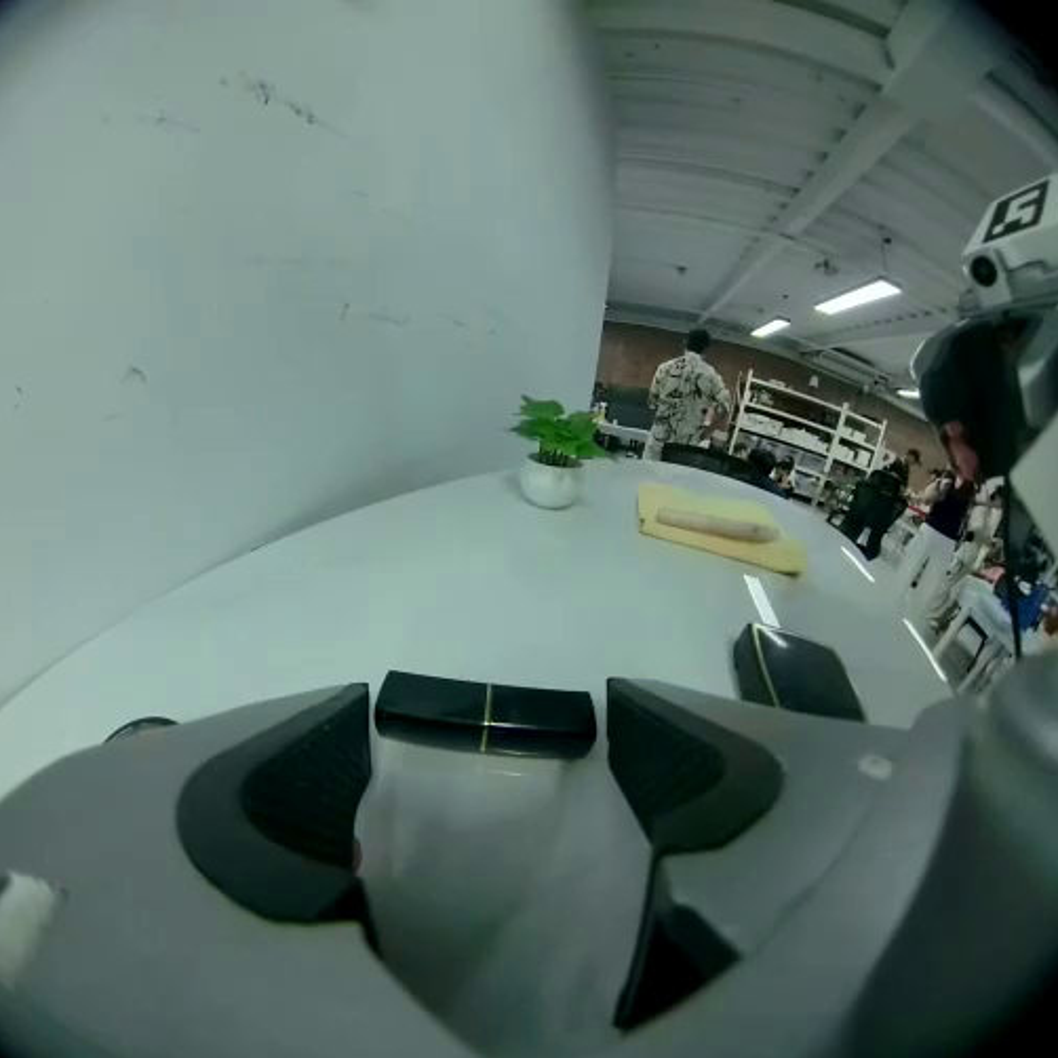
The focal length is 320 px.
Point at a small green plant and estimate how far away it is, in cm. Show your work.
Position in the image: (567, 439)
Opposite edges: (520, 421), (609, 453)
Span in the image = √((609 − 520)² + (453 − 421)²) = 95 px
True span ≈ 8.1 cm
Depth = focal length × true span / span in the image = 320 × 8.1 / 95 = 27.3 cm
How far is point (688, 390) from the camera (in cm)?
184.1
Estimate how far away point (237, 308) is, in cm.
13.4
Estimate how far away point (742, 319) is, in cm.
329.9
